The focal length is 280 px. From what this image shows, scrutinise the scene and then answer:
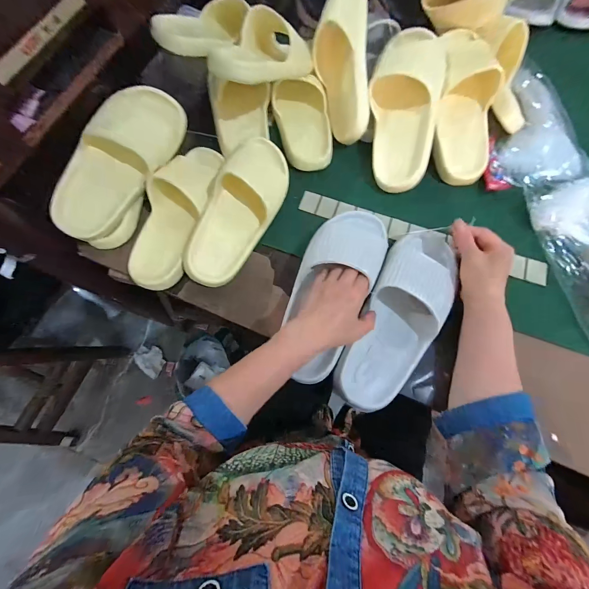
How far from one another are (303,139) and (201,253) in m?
0.269

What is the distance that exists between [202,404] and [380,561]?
7.91 inches

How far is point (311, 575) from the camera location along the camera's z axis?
0.588 ft

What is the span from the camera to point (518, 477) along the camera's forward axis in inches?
11.04

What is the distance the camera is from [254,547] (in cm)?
18.3

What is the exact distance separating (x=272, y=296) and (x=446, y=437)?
295 mm

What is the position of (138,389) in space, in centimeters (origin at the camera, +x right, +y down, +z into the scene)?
(-52.8, 31.9, 94.0)

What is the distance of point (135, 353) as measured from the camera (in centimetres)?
92.1

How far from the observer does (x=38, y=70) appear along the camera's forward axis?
1.068 feet

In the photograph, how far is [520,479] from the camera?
28.0 cm

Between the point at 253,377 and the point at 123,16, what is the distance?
529 mm

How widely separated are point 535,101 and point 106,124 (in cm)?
72.3

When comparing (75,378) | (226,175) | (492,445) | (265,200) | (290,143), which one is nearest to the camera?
(492,445)

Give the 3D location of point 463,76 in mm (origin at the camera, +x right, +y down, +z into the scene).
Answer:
(266, -342, 437)

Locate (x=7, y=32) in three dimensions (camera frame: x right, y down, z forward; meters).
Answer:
(-0.302, -0.276, 0.293)

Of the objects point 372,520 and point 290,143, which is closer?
point 372,520

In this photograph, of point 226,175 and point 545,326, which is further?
point 545,326

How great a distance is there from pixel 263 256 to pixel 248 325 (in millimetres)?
112

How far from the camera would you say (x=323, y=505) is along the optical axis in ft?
0.715

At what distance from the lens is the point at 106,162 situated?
40.8cm

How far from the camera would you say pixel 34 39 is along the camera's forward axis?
313mm

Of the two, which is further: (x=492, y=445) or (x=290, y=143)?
(x=290, y=143)

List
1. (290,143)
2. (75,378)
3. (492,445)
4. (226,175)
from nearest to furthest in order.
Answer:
1. (492,445)
2. (226,175)
3. (290,143)
4. (75,378)
